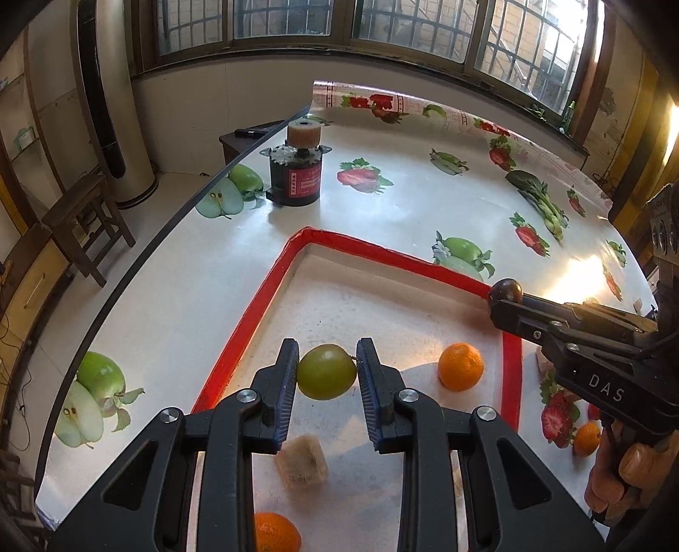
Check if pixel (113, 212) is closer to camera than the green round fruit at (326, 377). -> No.
